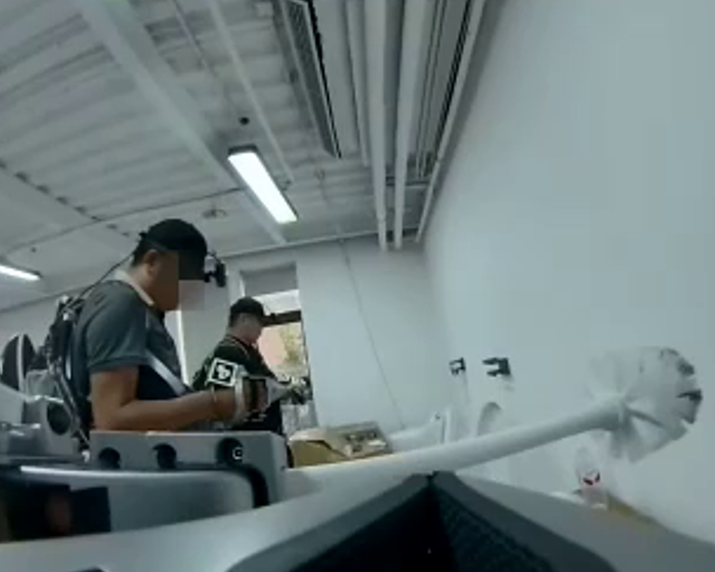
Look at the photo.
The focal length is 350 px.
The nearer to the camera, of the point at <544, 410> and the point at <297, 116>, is the point at <544, 410>.
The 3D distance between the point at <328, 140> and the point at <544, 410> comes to 2.1 m.
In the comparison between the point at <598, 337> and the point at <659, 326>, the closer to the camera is the point at <659, 326>.
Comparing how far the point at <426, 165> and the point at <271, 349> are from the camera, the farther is the point at <271, 349>.
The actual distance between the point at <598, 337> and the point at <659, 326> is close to 0.3 m.
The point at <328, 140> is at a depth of 2.4 m.
